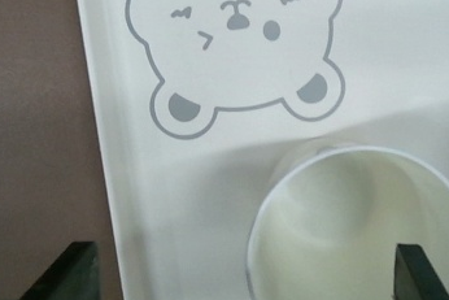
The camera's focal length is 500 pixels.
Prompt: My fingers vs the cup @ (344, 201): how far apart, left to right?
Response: For the cup @ (344, 201): 0.04 metres to the right.

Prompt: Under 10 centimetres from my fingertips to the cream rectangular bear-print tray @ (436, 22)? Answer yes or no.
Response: No

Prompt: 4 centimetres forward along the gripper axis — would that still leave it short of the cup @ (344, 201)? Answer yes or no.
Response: Yes

